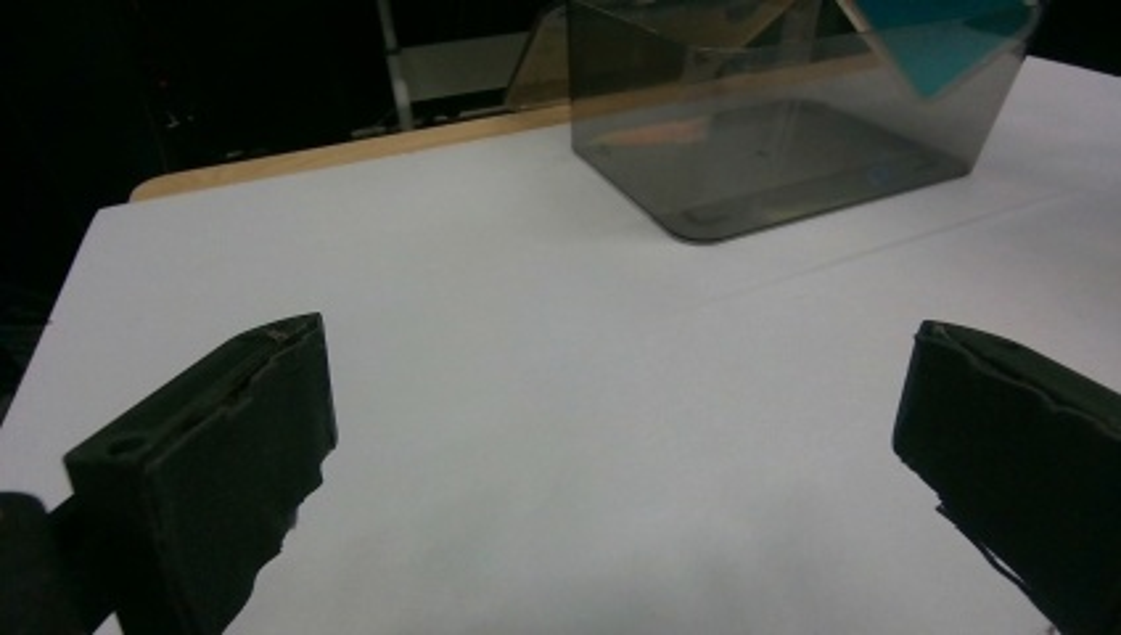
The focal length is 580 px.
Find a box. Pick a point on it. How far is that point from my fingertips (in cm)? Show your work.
Where the fingertips would meet: at (609, 356), depth ≈ 11.4 cm
Box: at (768, 112), depth ≈ 27.2 cm
Forward = object depth - fingertip depth = 27.2 - 11.4 = 15.8 cm
Right of the fingertips ≈ 8.9 cm
Down from the fingertips ≈ -10.5 cm
Distance = √(forward² + right² + down²) = √(15.8² + 8.9² + (-10.5)²) = 21.0 cm
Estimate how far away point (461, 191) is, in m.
0.369
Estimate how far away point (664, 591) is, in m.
0.165
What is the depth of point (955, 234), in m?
0.312
